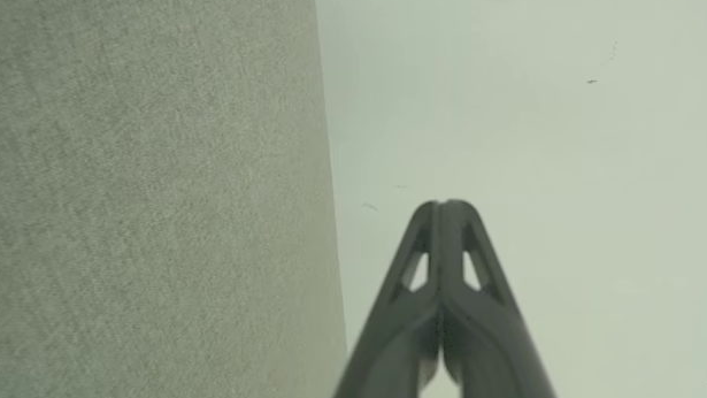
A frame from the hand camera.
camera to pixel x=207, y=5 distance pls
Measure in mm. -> 206 millimetres
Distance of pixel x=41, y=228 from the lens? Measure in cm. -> 14.9 centimetres
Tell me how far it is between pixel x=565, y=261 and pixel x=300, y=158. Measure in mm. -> 416 millimetres
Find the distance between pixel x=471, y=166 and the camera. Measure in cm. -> 62.6 centimetres
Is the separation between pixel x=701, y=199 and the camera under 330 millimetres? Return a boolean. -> False
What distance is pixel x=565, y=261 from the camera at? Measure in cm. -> 62.8 centimetres
